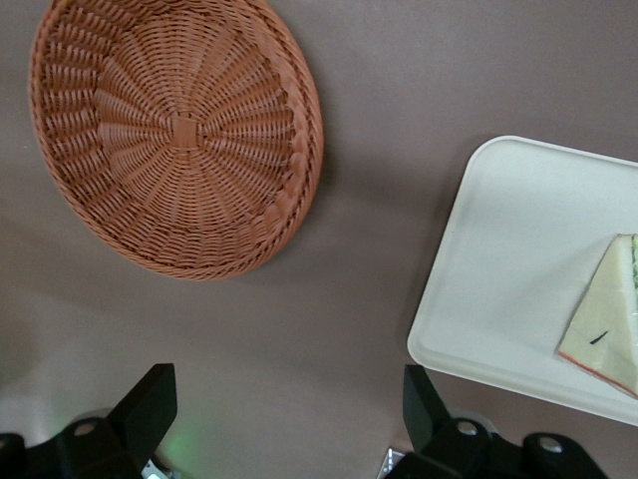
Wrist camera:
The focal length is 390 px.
The real-world distance between pixel (328, 90) and the basket near (173, 129) is approximately 16.2 cm.
Looking through the camera, the basket near (173, 129) is about 39.3 cm away.
Seen from the camera, of pixel (24, 364) and pixel (328, 90) the further one is pixel (24, 364).
The distance separating pixel (311, 267) and pixel (319, 344) is roughly 10.4 cm.
From pixel (465, 150) to pixel (436, 271) it is 12.8 cm.
The distance of pixel (338, 37) from pixel (24, 364) is about 65.0 cm.
The camera sees pixel (311, 267) at a depth of 43.9 cm.
